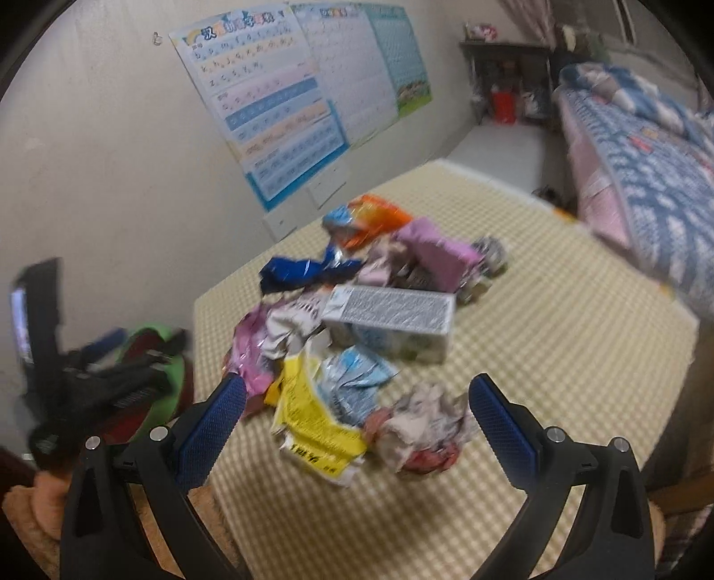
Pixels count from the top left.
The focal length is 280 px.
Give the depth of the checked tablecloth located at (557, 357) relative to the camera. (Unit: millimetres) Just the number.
188
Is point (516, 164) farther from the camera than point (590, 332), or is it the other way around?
point (516, 164)
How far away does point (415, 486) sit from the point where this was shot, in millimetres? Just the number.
167
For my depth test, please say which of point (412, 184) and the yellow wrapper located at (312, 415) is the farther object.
point (412, 184)
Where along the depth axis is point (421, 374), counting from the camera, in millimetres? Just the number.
226
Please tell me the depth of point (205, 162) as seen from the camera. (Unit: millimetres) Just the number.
493
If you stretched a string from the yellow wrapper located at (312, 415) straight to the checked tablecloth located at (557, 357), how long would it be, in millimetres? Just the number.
208
